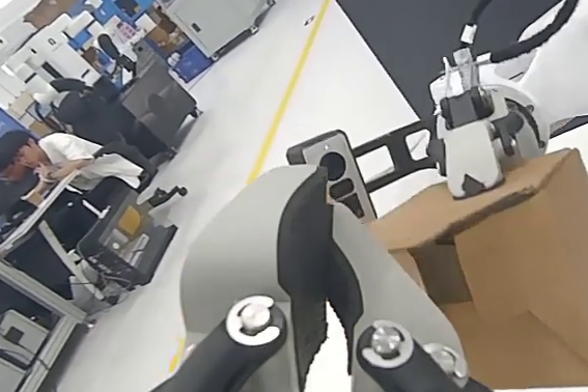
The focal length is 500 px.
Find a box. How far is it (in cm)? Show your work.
Pixel: (522, 264)
Opposite edges: (477, 196), (572, 385)
Span in the image = √((572 − 477)² + (385 − 196)²) = 212 px
Real span ≈ 7.8 cm
Depth = focal length × real span / span in the image = 500 × 7.8 / 212 = 18.4 cm
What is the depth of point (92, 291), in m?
3.099
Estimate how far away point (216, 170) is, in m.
3.528
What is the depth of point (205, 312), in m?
0.096
